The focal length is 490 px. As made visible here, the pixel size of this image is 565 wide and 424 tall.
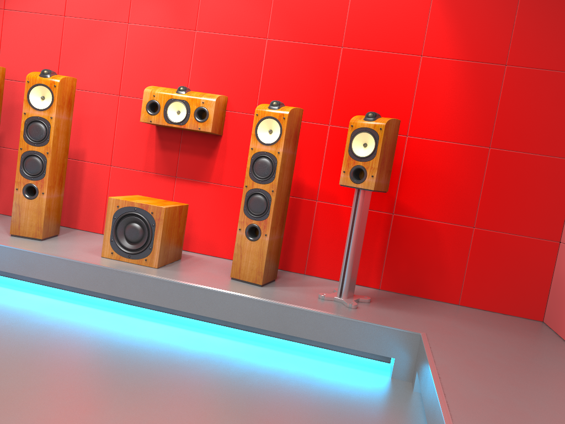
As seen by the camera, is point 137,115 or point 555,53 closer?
point 555,53

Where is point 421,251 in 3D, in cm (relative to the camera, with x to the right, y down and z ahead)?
(89, 25, 312)

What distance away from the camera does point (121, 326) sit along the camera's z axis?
2.53 metres

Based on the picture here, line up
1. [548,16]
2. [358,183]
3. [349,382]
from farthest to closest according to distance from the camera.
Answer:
[548,16] > [358,183] > [349,382]

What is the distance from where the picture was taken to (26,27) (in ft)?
11.7

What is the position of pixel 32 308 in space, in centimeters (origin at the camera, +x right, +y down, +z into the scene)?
(-132, 51, 258)

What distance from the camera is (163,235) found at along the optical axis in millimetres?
2812

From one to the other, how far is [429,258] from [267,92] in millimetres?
1505

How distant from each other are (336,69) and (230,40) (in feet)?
2.44

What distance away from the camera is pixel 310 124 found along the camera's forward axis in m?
3.20

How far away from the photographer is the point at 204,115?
3337mm

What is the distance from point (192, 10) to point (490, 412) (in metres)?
2.94

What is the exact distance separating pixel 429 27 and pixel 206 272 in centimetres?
203

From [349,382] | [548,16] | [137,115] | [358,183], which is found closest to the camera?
[349,382]

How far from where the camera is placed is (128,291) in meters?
2.66

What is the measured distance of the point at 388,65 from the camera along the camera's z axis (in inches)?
121

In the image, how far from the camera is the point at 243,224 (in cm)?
280

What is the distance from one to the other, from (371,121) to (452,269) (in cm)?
115

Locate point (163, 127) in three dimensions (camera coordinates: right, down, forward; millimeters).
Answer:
(-831, -589, 3404)

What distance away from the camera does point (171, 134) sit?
3.39 m

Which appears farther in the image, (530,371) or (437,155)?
(437,155)

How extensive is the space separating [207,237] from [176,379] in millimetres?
1442

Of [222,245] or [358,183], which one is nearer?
[358,183]
